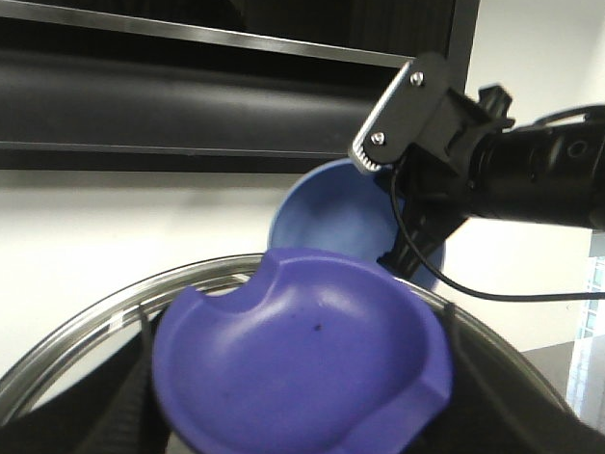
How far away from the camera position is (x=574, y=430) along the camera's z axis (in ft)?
0.21

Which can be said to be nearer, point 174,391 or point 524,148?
point 174,391

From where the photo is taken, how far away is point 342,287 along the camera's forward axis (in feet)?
0.34

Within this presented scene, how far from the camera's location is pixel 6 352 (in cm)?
46.9

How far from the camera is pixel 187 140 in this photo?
0.45m

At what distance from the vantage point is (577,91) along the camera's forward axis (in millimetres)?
726

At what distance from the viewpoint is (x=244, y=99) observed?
483mm

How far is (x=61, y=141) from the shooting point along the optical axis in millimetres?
404

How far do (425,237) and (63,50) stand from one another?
1.118 feet

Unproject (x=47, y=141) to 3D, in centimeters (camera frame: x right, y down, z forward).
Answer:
(-21.4, -7.2, 40.0)

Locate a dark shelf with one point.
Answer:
(189, 81)

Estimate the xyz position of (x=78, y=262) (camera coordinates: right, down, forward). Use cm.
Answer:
(-22.3, 3.5, 48.0)

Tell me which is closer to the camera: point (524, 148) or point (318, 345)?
point (318, 345)

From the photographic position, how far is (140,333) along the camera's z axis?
0.09 meters

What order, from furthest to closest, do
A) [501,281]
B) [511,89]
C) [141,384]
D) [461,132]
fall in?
1. [501,281]
2. [511,89]
3. [461,132]
4. [141,384]

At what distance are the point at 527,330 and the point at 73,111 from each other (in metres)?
0.74

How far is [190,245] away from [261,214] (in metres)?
0.09

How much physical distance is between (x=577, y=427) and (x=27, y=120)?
1.440 ft
